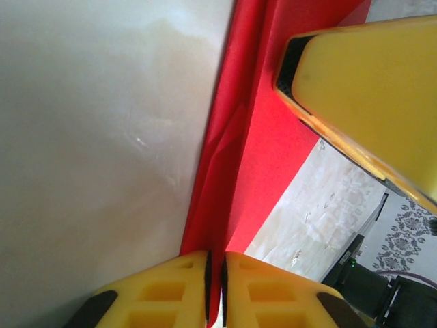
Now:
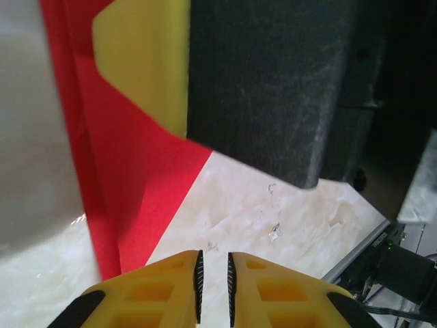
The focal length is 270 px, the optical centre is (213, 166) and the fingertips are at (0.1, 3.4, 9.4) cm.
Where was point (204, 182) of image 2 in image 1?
[273, 213]
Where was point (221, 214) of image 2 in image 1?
[272, 245]
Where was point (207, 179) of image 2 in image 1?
[276, 210]
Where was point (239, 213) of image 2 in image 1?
[282, 243]
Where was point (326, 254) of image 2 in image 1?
[315, 274]
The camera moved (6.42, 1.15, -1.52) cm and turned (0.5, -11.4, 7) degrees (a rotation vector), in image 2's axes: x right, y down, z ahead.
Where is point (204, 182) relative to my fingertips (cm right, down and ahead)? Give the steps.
Same point in image 1: (273, 213)
Lens distortion: small
Without the rotation = (273, 213) rotated by (-0.5, 11.4, -7) degrees = (339, 207)
Shift in x = 339 - 204 = 135 px
Pixels from centre = 339 - 213 = 126 px
Depth = (focal length * move right - pixels from centre * move ahead) / shift = (270 * 6.42 - 126 * (-1.52)) / 135 = (1733.4 - (-191.52)) / 135 = 1924.92 / 135 = 14.3 cm
Right of the camera = (x - centre x) * depth / focal length = (204 - 213) * 14.3 / 270 = -0.5 cm
Down from the camera = (y - centre y) * depth / focal length = (182 - 166) * 14.3 / 270 = 0.8 cm
From the fingertips = (right, down, depth) - fingertips = (-0.5, 0.8, 14.3) - (0.1, 3.4, 9.4) = (-0.6, -2.6, 4.9) cm
Between the fingers? no
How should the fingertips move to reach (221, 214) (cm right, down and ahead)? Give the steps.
Same point in image 1: (272, 245)
Lens distortion: small
Without the rotation = (272, 245) rotated by (-0.5, 11.4, -7) degrees = (342, 241)
Shift in x = 342 - 221 = 121 px
Pixels from centre = 342 - 213 = 129 px
Depth = (focal length * move right - pixels from centre * move ahead) / shift = (270 * 6.42 - 129 * (-1.52)) / 121 = (1733.4 - (-196.08)) / 121 = 1929.48 / 121 = 15.9 cm
Right of the camera = (x - centre x) * depth / focal length = (221 - 213) * 15.9 / 270 = 0.5 cm
Down from the camera = (y - centre y) * depth / focal length = (214 - 166) * 15.9 / 270 = 2.8 cm
From the fingertips = (right, down, depth) - fingertips = (0.5, 2.8, 15.9) - (0.1, 3.4, 9.4) = (0.4, -0.6, 6.5) cm
Between the fingers? no
